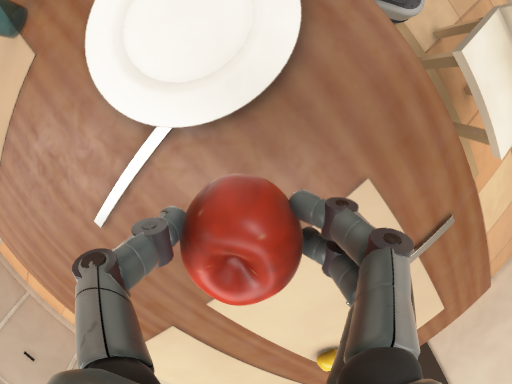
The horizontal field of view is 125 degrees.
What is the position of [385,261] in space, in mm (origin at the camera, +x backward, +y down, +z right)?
(-60, 21, 39)

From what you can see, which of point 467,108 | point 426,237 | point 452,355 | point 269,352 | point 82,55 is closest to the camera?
point 82,55

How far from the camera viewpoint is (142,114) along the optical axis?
0.764 feet

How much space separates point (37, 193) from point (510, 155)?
2379mm

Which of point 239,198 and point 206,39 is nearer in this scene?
point 239,198

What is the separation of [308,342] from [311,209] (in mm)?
430

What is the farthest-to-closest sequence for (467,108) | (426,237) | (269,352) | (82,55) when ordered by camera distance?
1. (467,108)
2. (269,352)
3. (426,237)
4. (82,55)

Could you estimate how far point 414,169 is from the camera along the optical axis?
0.899 ft

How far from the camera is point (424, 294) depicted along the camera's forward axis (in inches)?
14.38

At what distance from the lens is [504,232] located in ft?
3.988

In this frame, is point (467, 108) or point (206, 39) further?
point (467, 108)

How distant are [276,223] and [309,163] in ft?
0.618

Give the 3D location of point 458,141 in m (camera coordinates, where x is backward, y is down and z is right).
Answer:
(-0.256, -0.077, 0.307)

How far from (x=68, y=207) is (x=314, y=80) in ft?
1.338

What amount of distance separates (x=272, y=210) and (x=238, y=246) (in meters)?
0.022

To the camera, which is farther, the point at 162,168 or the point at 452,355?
the point at 452,355

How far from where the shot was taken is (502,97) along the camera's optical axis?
45.1 centimetres

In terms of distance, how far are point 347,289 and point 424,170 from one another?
0.929 ft

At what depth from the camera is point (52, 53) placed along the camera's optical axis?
0.208m

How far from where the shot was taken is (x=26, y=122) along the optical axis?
0.798 feet

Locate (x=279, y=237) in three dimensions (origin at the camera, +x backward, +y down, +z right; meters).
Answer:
(-0.099, 0.020, 0.010)

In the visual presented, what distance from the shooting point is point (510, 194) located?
3.550 ft

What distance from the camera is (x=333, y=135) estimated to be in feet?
0.855
